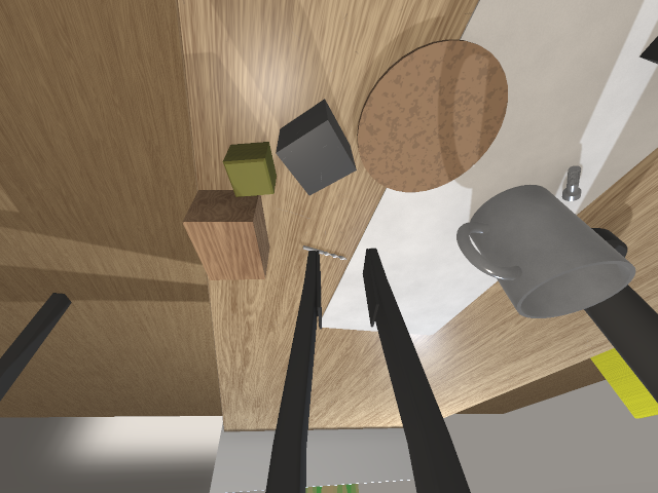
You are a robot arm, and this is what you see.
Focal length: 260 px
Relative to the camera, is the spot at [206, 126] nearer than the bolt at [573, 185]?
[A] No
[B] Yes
[B]
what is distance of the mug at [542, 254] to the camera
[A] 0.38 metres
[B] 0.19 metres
[B]
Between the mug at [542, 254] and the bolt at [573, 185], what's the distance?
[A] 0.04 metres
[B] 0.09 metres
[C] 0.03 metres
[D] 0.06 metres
[B]
